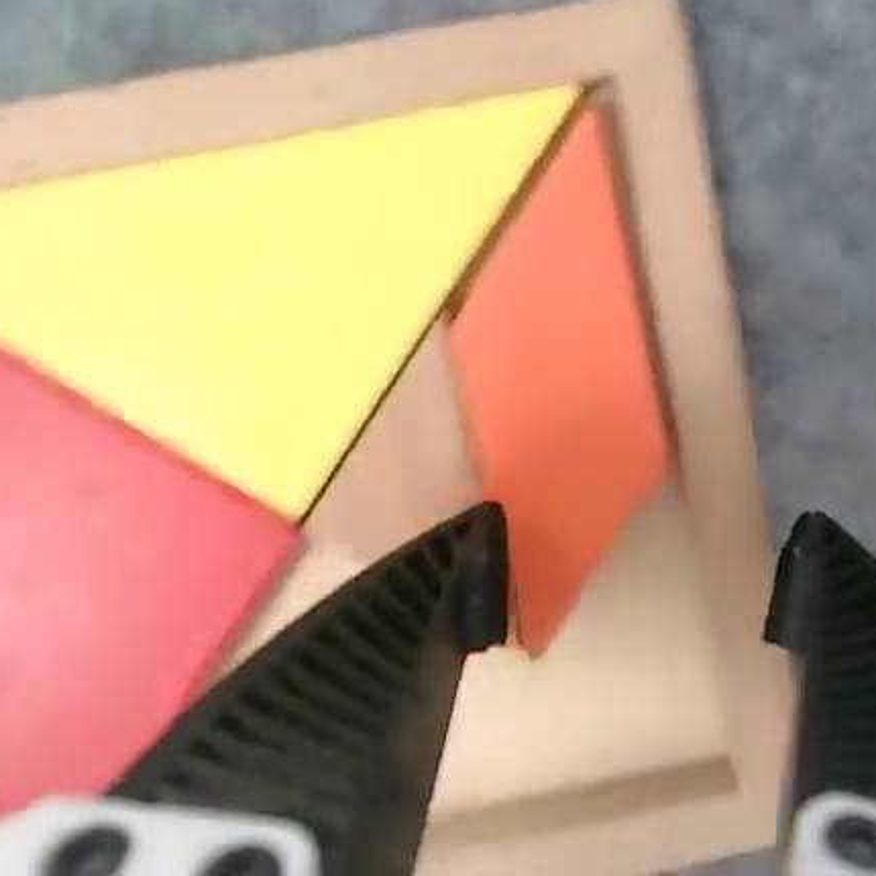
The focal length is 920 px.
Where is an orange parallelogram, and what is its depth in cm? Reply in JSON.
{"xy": [561, 408], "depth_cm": 12.4}
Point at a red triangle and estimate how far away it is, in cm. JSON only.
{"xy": [62, 591], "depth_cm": 12.2}
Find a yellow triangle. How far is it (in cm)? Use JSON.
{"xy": [241, 284], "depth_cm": 11.9}
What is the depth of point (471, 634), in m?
0.11
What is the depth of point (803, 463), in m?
0.14
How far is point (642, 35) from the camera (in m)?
0.12
